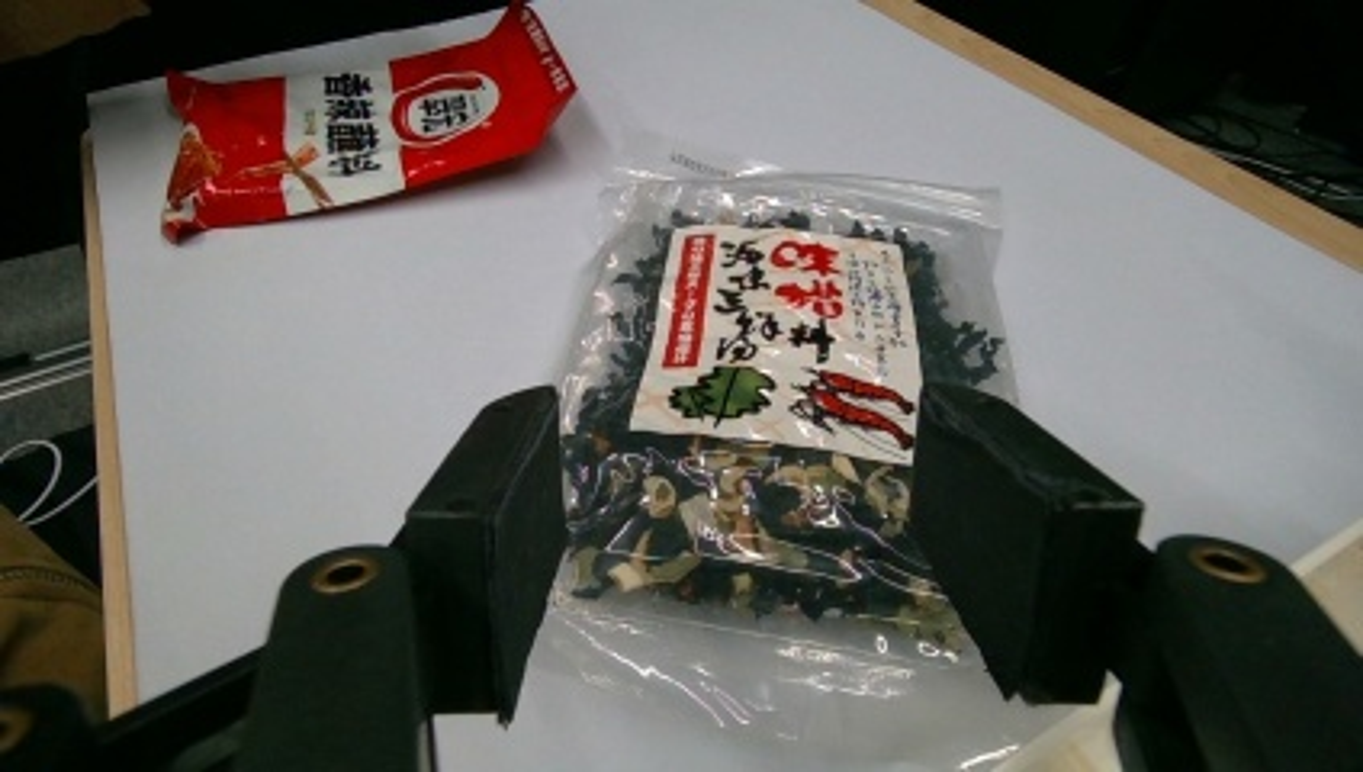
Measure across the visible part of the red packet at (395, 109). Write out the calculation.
Real size ≈ 20.5 cm
Endpoints: (177, 155), (570, 74)
Size in the image = √((570 − 177)² + (155 − 74)²) = 401 px
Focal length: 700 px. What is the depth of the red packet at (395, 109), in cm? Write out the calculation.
Distance = focal length × real size ÷ size in the image = 700 × 20.5 ÷ 401 = 35.8 cm
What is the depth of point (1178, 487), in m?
0.25
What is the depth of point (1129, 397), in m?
0.27
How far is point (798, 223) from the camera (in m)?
0.32
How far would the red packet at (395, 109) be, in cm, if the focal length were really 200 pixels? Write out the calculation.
Distance = focal length × real size ÷ size in the image = 200 × 20.5 ÷ 401 = 10.2 cm
